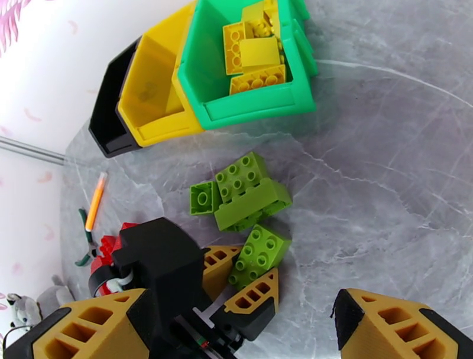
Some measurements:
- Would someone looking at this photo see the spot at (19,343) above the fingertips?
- No.
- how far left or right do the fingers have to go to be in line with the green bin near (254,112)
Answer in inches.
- 0.3 inches right.
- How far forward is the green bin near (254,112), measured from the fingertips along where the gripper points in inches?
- 6.6 inches.
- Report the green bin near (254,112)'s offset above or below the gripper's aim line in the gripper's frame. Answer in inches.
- 1.5 inches up.
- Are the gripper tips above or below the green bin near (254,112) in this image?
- Below.
